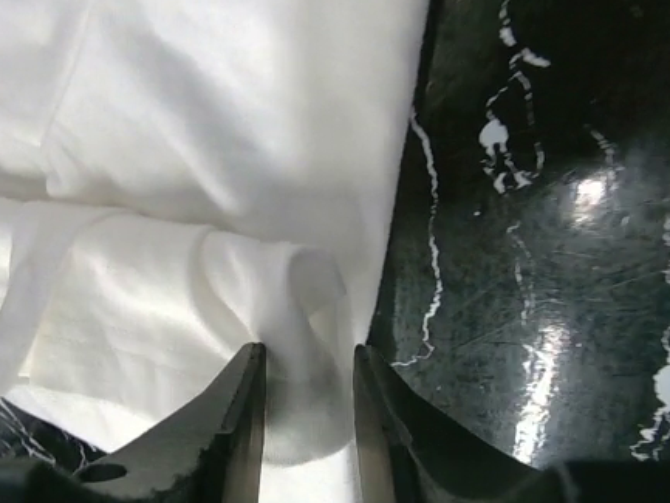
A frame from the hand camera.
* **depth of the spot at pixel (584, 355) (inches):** 6.7
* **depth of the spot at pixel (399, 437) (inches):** 3.5
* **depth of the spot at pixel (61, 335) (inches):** 6.8
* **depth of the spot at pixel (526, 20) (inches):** 4.8
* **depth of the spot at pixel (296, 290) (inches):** 5.5
